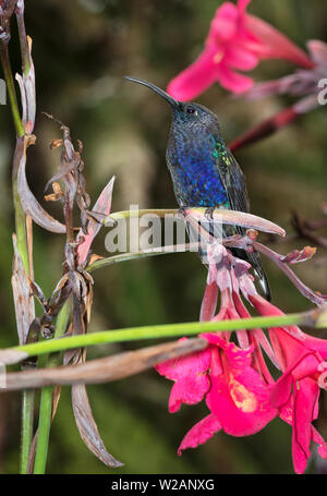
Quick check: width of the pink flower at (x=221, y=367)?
5.0 centimetres
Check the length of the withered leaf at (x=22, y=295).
4.9 centimetres
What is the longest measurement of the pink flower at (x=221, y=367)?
8.6 centimetres
